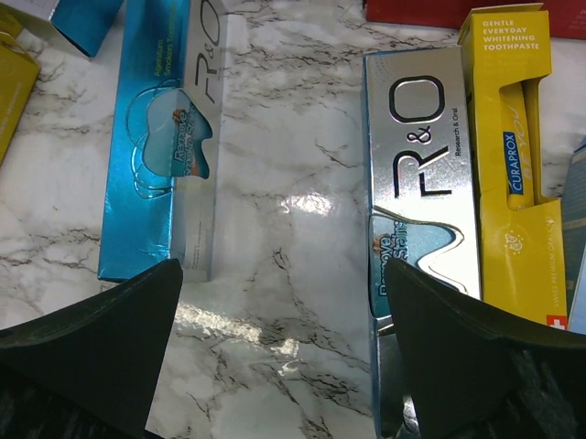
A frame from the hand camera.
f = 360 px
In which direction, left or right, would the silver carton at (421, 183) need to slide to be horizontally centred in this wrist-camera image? left
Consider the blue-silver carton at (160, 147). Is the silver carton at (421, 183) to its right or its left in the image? right
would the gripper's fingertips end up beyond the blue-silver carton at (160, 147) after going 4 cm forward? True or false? false
